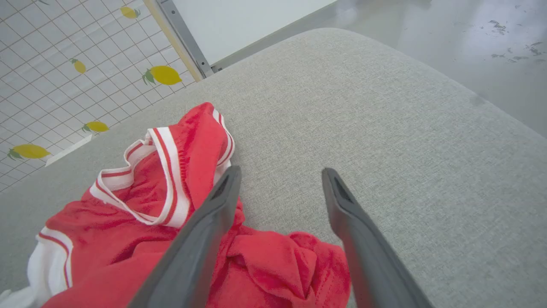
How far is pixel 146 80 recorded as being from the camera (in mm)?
764

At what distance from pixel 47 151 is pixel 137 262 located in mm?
1037

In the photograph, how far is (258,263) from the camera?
12.3 cm

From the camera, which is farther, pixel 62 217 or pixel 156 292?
pixel 62 217

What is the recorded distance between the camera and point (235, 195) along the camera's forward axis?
0.096 metres

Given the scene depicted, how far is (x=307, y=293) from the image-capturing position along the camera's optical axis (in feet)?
0.406

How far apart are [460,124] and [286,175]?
17.4 cm

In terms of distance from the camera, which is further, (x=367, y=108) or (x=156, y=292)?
(x=367, y=108)

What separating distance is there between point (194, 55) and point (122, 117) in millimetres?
392

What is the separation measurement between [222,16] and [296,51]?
29.04 inches

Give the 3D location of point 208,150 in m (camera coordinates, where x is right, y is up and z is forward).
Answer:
(-0.056, 0.002, 0.181)

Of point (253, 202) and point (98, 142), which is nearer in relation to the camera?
point (253, 202)

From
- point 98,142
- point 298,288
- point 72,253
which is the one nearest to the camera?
point 298,288

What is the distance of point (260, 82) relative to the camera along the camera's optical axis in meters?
0.302

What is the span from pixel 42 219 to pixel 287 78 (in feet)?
1.201

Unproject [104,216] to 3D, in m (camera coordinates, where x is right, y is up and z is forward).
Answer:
(-0.150, -0.056, 0.182)

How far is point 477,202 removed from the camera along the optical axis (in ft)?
0.515

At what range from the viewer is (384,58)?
0.924ft

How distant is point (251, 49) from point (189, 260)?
1.112 meters

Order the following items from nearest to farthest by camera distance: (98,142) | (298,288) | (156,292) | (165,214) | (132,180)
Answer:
(156,292)
(298,288)
(165,214)
(132,180)
(98,142)

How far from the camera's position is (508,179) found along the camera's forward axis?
0.161m

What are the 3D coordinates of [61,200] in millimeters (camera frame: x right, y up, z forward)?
(-276, -62, 263)

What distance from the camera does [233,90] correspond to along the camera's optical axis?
309 millimetres
